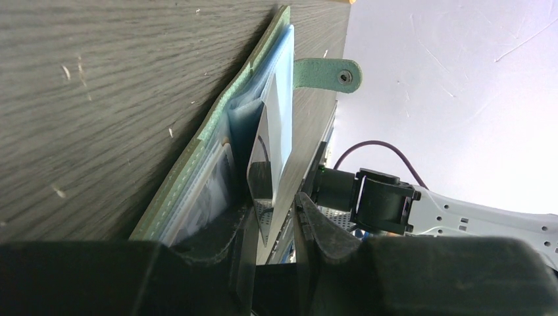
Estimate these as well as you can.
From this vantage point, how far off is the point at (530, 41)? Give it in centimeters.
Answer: 52.4 centimeters
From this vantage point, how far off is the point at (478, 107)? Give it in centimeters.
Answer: 60.4 centimeters
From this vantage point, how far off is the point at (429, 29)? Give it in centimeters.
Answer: 56.3 centimeters
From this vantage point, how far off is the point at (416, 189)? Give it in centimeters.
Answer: 39.3 centimeters
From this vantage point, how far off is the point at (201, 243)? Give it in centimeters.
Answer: 7.6 centimeters
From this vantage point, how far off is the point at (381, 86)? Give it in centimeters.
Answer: 64.3 centimeters
